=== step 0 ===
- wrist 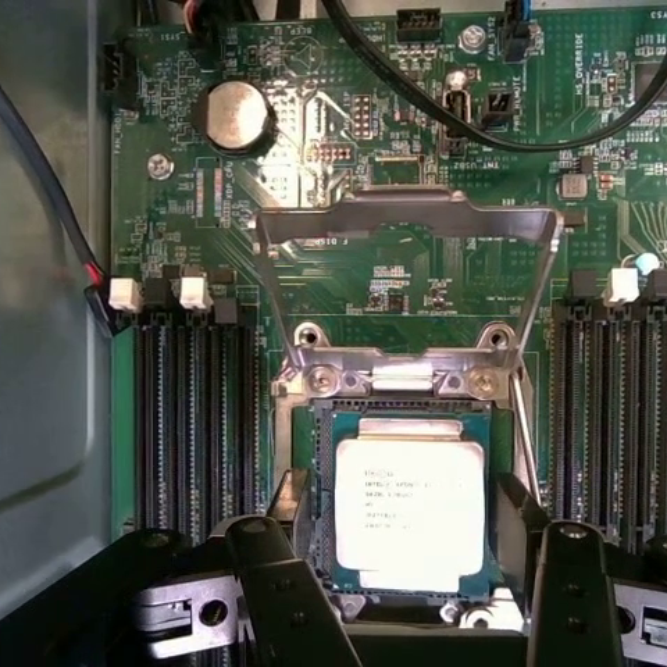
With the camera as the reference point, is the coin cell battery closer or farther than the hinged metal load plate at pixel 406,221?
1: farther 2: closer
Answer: 1: farther
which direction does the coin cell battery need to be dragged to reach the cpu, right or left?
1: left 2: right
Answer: 2: right
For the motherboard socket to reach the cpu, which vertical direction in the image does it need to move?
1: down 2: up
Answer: 1: down
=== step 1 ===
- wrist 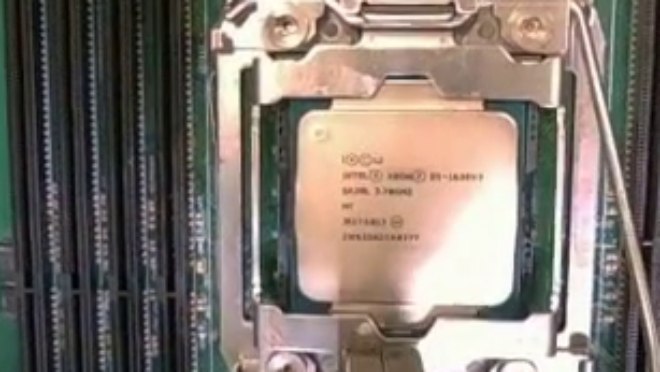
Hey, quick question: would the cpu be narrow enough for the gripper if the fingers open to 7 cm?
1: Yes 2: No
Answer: 1: Yes
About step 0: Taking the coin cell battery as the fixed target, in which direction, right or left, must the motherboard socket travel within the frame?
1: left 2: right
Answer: 1: left
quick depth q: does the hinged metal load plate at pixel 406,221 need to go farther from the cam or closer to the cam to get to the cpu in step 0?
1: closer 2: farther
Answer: 2: farther
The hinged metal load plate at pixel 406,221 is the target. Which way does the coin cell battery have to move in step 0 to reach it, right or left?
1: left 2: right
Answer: 2: right
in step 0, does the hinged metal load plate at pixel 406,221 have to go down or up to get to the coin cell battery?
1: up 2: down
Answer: 1: up
